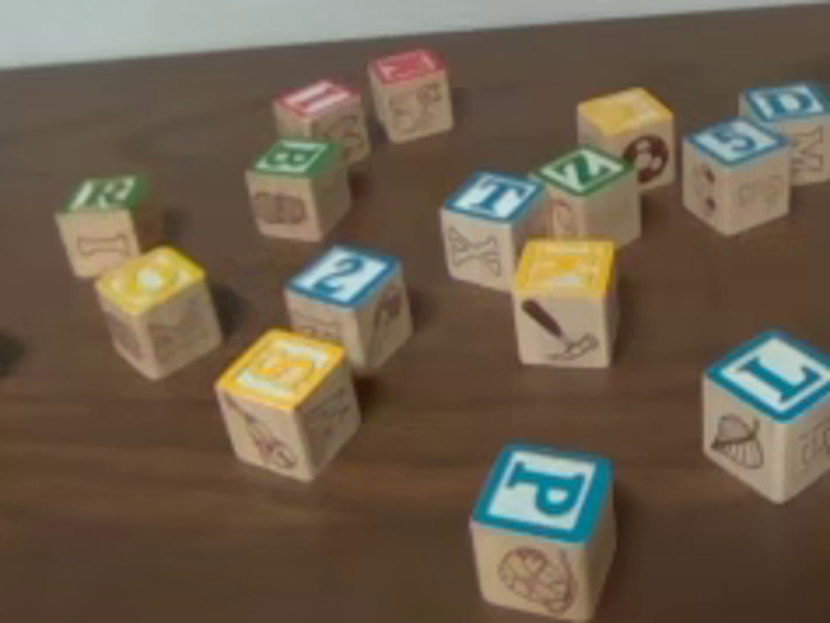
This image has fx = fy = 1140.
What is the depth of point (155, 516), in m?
0.341
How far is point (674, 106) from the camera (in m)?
0.523
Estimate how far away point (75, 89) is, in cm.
62.2
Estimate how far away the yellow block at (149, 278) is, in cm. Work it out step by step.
True size ≈ 2.9 cm
Edge pixels: (110, 298), (189, 259)
Apparent size = √((189 - 110)² + (298 - 259)²) = 88 px
Depth = focal length · true size / apparent size = 1140 · 2.9 / 88 = 37.6 cm
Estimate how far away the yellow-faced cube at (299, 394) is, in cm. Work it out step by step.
True size ≈ 4.7 cm
Edge pixels: (239, 455), (343, 351)
Apparent size = √((343 - 239)² + (455 - 351)²) = 147 px
Depth = focal length · true size / apparent size = 1140 · 4.7 / 147 = 36.4 cm
